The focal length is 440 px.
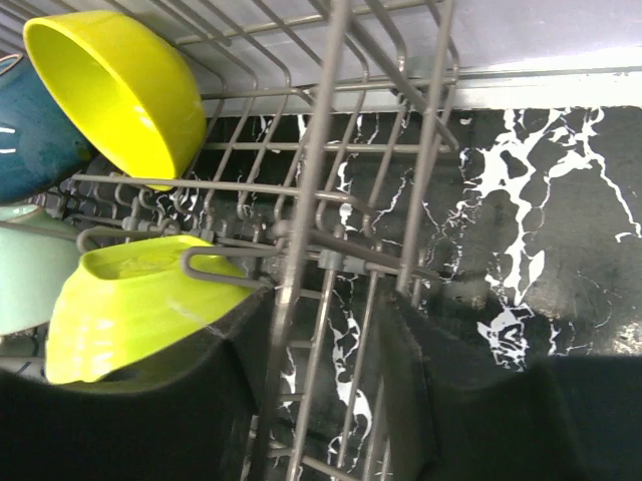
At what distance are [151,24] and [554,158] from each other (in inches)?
9.44

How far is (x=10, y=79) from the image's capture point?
11.81 inches

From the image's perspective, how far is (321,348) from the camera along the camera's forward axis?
0.261 m

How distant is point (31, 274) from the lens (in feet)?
0.952

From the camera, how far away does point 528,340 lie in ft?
0.688

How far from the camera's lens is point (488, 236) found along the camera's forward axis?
227 millimetres

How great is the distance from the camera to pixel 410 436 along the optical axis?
7.0 centimetres

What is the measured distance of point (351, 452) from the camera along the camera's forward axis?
0.251 meters

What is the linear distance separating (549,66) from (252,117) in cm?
20.0

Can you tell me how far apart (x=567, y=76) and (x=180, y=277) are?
21.4cm

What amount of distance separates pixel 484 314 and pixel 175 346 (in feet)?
0.574

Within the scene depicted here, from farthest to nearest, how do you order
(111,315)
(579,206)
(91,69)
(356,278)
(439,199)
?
(91,69) → (356,278) → (439,199) → (579,206) → (111,315)

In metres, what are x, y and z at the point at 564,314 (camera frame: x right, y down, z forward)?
(0.118, 0.036, 0.203)

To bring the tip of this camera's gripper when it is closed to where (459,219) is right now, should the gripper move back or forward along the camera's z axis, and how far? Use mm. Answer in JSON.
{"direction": "forward", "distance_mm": 87}

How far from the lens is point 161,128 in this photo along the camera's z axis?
0.784 ft

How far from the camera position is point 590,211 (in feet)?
0.665

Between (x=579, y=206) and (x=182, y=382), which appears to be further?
(x=579, y=206)

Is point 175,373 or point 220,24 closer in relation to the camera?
point 175,373

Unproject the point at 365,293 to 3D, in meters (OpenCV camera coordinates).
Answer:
(0.027, 0.032, 0.260)

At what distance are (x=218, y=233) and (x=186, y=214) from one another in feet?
0.133

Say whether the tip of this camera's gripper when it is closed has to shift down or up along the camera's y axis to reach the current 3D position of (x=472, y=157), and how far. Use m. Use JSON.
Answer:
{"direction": "up", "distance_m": 0.065}

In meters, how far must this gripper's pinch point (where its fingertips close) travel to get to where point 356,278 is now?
0.117

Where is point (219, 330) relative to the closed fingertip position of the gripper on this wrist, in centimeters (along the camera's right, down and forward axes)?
(-2.5, 0.2, -4.7)

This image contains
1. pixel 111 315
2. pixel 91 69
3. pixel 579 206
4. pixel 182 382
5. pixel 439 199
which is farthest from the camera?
pixel 91 69

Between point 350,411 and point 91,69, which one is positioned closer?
point 350,411

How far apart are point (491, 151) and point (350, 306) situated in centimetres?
12.0

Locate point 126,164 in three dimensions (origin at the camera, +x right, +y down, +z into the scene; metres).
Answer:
(-0.136, -0.053, 0.315)
